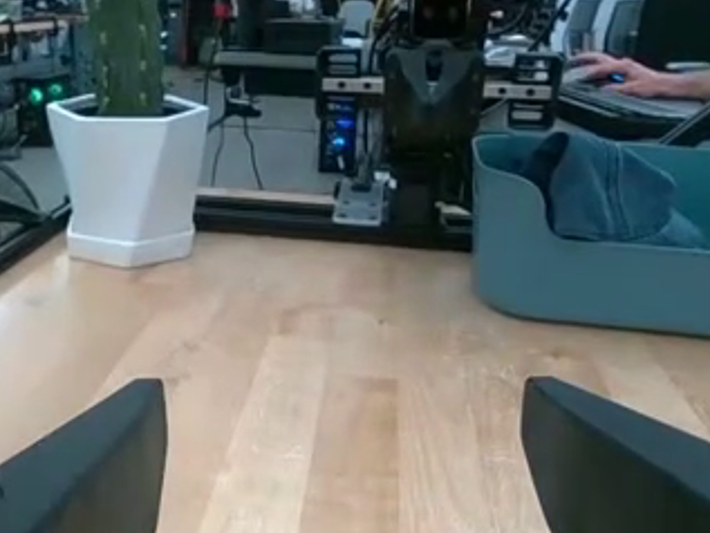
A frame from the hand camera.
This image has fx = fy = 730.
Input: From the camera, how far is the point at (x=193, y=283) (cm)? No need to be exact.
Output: The estimated depth of the point at (x=193, y=283) from the camera is 62 centimeters.
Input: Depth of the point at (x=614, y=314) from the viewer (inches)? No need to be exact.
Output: From where the picture was taken, the point at (x=614, y=314) is about 23 inches away.
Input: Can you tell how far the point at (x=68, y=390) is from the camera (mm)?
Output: In camera coordinates, the point at (x=68, y=390) has a depth of 442 millimeters.
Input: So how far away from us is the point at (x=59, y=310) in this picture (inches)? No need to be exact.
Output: The distance between the lens and the point at (x=59, y=310) is 22 inches.
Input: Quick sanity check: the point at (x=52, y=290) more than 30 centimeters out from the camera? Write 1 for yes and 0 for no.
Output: 1
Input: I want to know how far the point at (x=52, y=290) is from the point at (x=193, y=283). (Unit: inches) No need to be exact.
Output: A string stretched from the point at (x=52, y=290) to the point at (x=193, y=283) would measure 5 inches.
